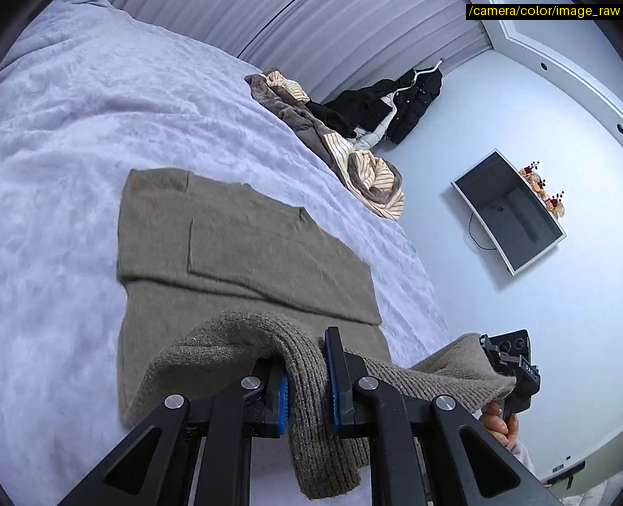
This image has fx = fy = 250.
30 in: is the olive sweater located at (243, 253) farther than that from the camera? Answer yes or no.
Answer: No
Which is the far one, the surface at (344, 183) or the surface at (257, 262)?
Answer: The surface at (344, 183)
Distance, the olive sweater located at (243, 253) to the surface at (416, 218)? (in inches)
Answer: 62.2 in
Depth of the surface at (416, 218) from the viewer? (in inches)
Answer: 64.8 in
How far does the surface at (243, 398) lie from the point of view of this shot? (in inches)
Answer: 2.6 in
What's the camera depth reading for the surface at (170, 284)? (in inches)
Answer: 9.0 in
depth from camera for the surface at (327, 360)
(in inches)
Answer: 3.6 in
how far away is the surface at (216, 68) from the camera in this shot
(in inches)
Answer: 28.8 in
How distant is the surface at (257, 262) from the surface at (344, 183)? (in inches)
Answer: 20.5 in
